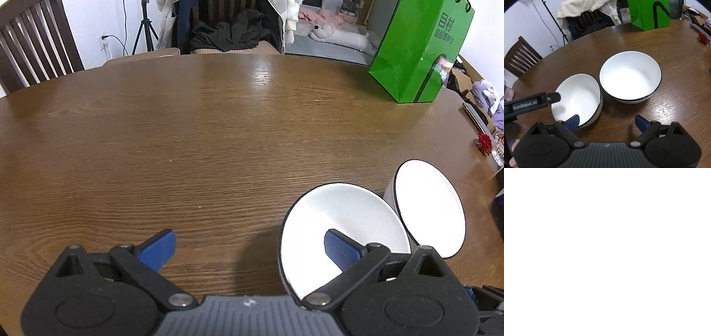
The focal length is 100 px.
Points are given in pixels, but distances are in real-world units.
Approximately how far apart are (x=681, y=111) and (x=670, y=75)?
0.309 feet

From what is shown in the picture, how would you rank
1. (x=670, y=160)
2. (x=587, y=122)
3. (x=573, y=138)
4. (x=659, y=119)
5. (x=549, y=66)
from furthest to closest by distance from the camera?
(x=549, y=66)
(x=659, y=119)
(x=587, y=122)
(x=573, y=138)
(x=670, y=160)

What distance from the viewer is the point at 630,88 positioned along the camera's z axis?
0.663ft

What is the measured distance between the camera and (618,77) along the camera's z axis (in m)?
0.209

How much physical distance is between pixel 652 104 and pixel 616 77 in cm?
9.8

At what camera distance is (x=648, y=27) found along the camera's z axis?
0.304 metres

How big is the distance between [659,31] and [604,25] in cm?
80.6

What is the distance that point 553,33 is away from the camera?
113.7 cm

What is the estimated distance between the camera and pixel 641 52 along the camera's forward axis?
0.263 m

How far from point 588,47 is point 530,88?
329 mm

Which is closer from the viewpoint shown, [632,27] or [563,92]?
[563,92]

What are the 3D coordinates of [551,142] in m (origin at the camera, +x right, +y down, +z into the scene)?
(-0.037, 0.032, 0.050)

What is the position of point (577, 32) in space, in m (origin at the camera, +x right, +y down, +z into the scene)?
(-0.353, -0.709, 0.915)

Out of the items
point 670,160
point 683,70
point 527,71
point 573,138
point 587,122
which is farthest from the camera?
point 527,71

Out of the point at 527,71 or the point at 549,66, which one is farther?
the point at 527,71

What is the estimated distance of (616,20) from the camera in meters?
0.918

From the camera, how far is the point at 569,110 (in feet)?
0.659

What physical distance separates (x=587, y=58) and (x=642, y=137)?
0.996 ft

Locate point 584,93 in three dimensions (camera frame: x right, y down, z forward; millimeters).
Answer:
(-49, 1, 205)

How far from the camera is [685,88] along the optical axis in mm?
178

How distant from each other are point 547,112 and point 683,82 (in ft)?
1.295

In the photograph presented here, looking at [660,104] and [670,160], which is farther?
[660,104]

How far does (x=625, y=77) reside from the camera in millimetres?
212
